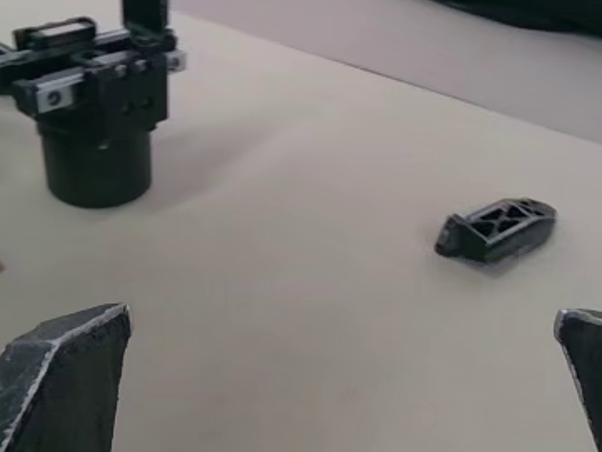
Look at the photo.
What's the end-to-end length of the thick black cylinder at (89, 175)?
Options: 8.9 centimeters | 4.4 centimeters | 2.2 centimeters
4.4 centimeters
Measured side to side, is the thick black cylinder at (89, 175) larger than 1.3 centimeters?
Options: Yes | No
Yes
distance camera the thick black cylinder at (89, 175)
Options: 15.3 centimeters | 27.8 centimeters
27.8 centimeters
